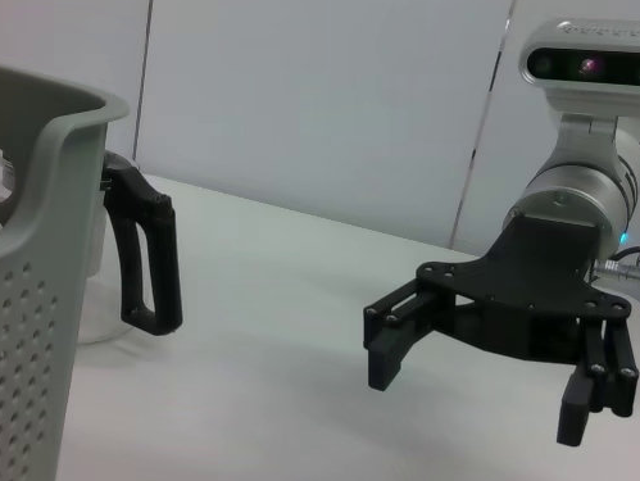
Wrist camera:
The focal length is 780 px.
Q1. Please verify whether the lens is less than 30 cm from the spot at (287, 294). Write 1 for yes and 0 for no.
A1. 0

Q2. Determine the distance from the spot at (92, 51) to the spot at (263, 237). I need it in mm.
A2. 302 mm.

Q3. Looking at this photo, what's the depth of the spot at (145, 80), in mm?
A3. 902 mm.

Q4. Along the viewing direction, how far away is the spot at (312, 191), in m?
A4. 0.910 m.

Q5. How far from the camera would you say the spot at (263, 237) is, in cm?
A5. 78.6 cm.

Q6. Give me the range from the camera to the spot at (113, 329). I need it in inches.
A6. 21.0 in.

